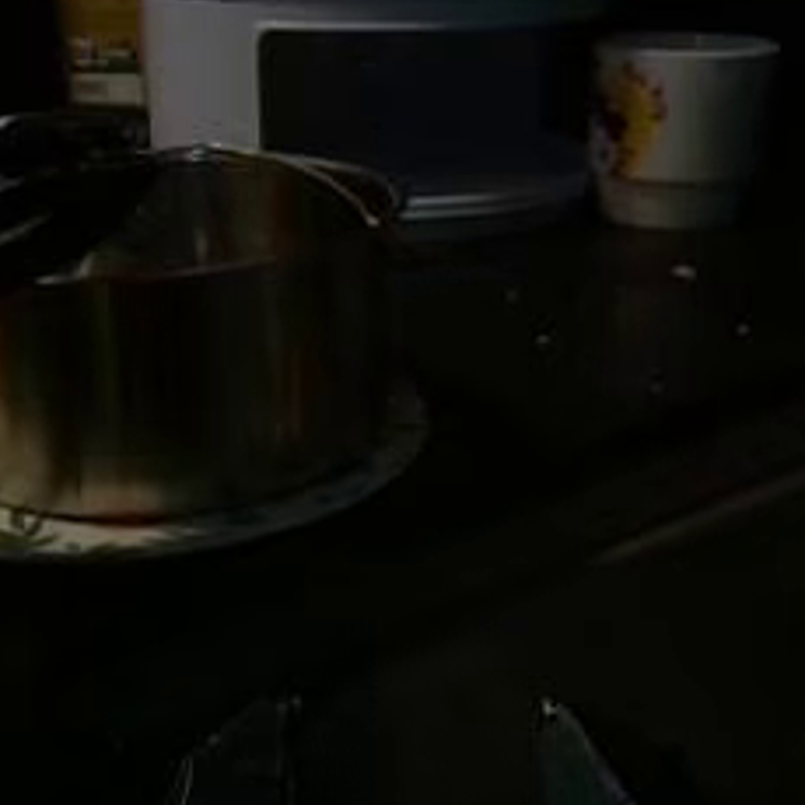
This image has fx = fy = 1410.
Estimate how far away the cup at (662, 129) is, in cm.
66.3
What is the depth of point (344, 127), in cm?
66.5
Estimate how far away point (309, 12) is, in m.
0.625
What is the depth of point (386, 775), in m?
0.397
